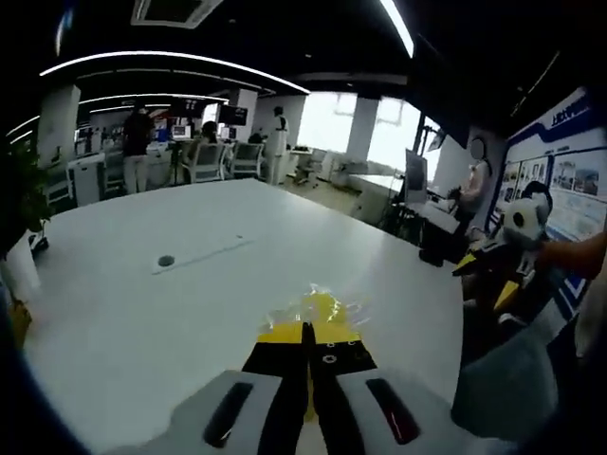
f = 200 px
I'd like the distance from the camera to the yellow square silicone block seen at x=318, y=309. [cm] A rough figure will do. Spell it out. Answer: thirty centimetres
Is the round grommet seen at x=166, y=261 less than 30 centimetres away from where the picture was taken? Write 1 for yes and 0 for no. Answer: 0
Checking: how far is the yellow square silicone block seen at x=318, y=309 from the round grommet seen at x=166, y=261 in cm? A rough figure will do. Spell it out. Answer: thirty-four centimetres
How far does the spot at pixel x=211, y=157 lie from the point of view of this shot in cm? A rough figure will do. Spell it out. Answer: two hundred twenty-four centimetres
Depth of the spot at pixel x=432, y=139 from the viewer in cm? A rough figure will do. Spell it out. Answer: one hundred forty-three centimetres
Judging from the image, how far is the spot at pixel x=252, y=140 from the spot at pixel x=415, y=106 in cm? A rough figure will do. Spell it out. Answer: two hundred seventy-three centimetres
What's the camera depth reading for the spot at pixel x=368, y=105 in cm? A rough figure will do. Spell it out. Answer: four hundred twenty-seven centimetres
